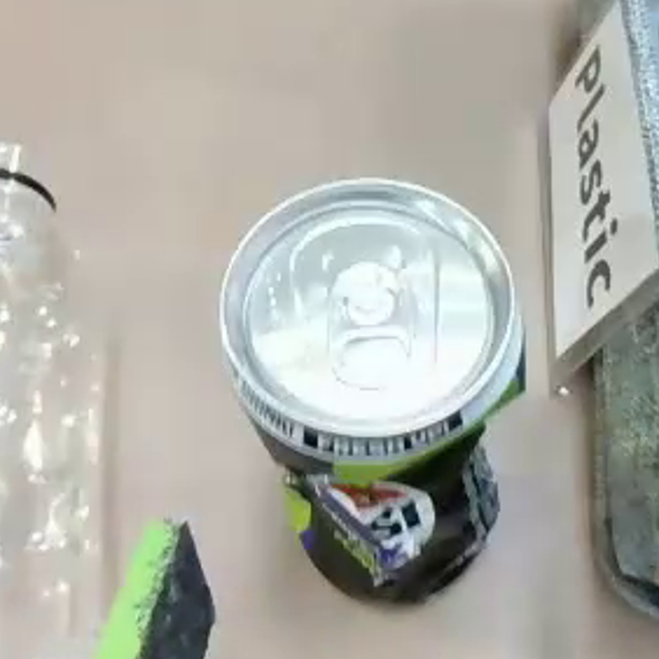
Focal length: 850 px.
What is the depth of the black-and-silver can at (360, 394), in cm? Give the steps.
Physical size ≈ 4.9 cm
Edge pixels: (252, 422), (522, 354)
Apparent size = √((522 - 252)² + (422 - 354)²) = 278 px
Distance from the camera = focal length · physical size / apparent size = 850 · 4.9 / 278 = 15.0 cm
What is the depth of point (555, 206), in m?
0.30
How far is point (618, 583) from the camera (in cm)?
24.2
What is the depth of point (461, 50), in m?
0.36
